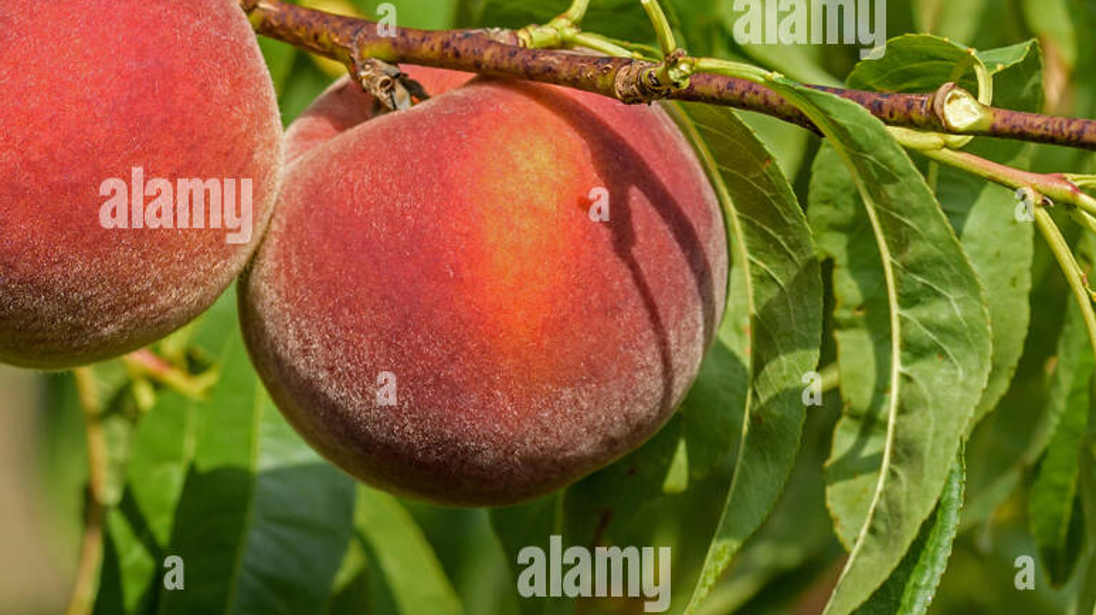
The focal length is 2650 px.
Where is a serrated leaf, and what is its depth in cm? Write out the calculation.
Pixel: (915, 346)
Edges: (859, 108), (899, 561)
Apparent size = sqrt((899 - 859)^2 + (561 - 108)^2) = 455 px
Actual size: about 6.5 cm
Distance = focal length * actual size / apparent size = 2650 * 6.5 / 455 = 37.9 cm
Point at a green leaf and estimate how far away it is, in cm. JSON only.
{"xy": [767, 329], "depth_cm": 40.2}
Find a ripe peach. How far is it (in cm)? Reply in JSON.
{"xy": [41, 126], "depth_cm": 37.4}
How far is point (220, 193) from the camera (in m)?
0.389
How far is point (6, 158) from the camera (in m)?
0.373
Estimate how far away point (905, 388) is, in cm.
38.4
